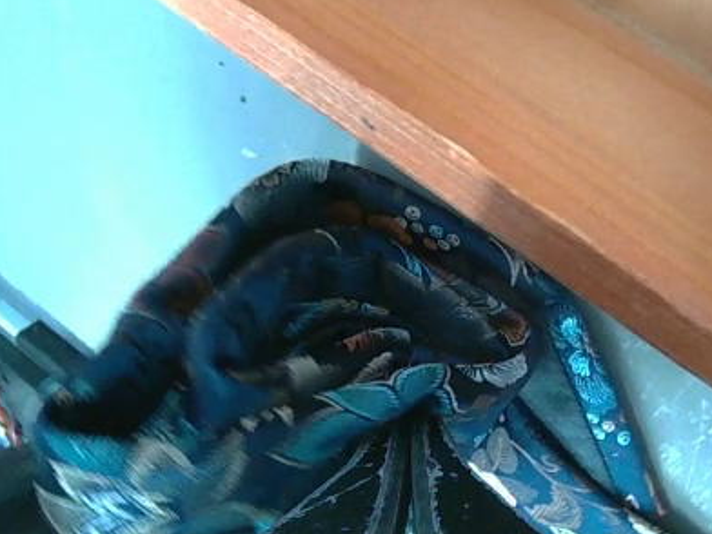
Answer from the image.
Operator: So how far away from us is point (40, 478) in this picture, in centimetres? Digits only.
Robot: 9.7
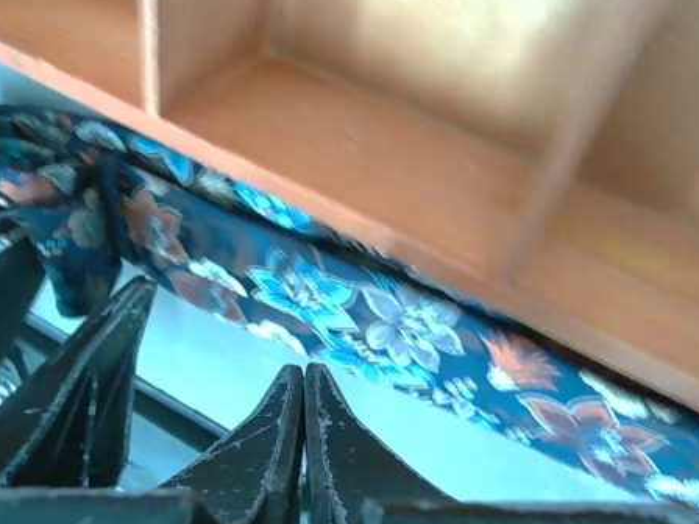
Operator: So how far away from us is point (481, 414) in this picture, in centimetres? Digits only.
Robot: 18.9
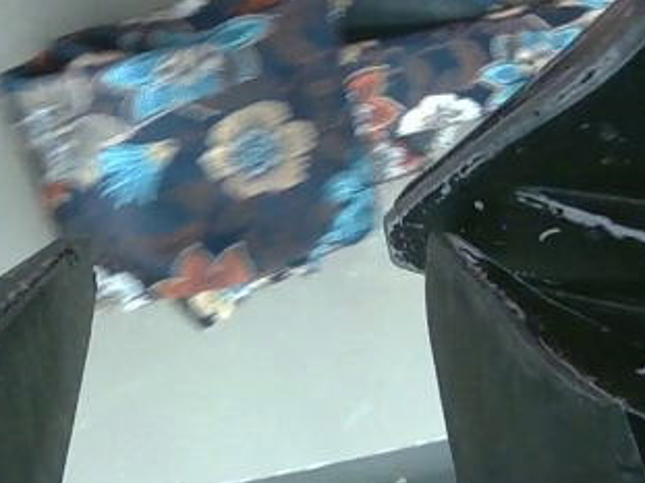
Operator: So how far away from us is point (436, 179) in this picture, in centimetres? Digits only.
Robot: 14.2
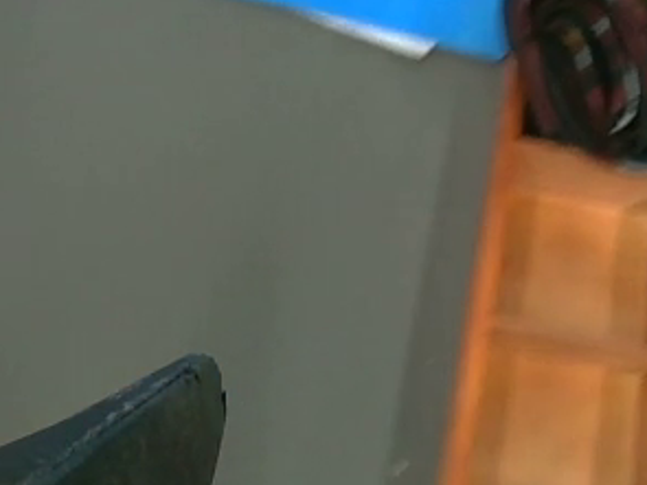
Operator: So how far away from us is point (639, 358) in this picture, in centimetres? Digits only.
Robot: 36.2
